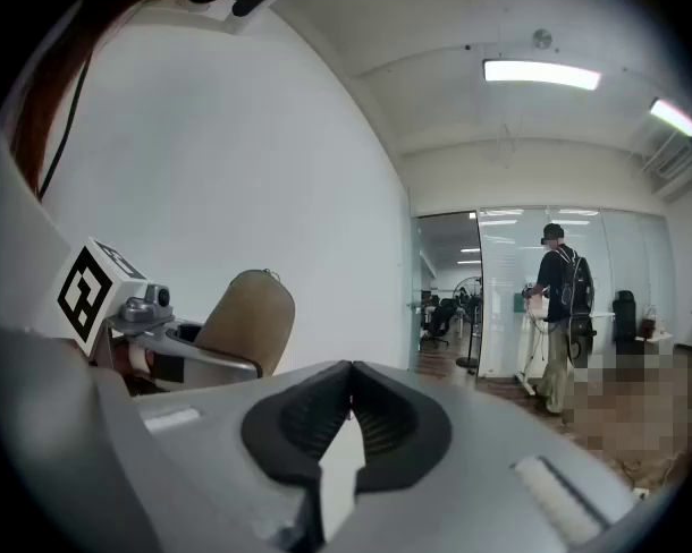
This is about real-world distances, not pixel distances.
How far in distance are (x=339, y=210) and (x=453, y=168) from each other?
2823 mm

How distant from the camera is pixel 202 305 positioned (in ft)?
1.098

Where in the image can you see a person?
[556, 312]

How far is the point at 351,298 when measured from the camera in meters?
0.910

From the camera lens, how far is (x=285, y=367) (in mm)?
521

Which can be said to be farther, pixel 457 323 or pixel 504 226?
pixel 457 323

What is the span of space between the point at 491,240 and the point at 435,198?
1154 millimetres

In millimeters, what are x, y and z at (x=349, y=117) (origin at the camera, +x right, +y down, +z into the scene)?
(19, -1215, 1027)

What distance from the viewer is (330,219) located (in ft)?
2.579

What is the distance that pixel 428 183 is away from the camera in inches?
102.59

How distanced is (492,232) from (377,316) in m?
2.441

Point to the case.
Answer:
[251,322]

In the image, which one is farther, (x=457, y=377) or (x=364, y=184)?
(x=457, y=377)

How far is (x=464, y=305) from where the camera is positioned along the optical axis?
2.725 meters

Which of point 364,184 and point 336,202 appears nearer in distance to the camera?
point 336,202

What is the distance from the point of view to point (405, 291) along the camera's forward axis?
1.943 metres

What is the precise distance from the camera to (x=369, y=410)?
8.5cm

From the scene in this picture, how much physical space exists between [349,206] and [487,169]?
2862 mm

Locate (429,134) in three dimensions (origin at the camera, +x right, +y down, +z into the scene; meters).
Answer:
(1.361, -2.374, 2.177)
